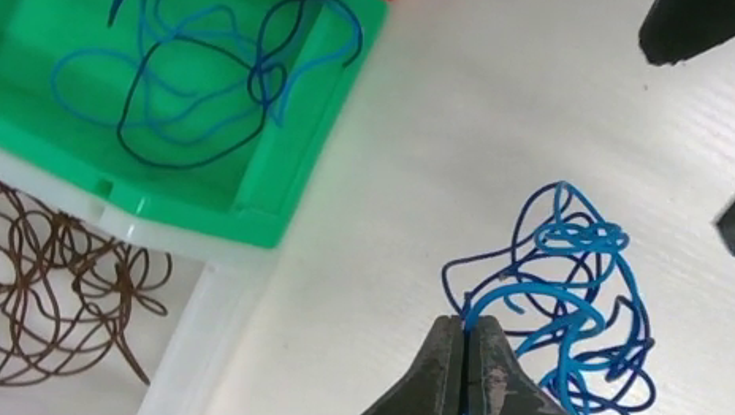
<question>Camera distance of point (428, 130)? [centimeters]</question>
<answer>Approximately 32.9 centimeters</answer>
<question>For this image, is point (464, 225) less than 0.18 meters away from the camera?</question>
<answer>No</answer>
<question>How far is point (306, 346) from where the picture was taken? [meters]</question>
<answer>Approximately 0.346 meters</answer>
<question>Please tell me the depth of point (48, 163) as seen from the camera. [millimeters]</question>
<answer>Approximately 279 millimeters</answer>
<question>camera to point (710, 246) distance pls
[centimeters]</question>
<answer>Approximately 30.6 centimeters</answer>
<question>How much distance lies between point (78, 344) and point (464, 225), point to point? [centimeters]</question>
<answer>Approximately 19.6 centimeters</answer>
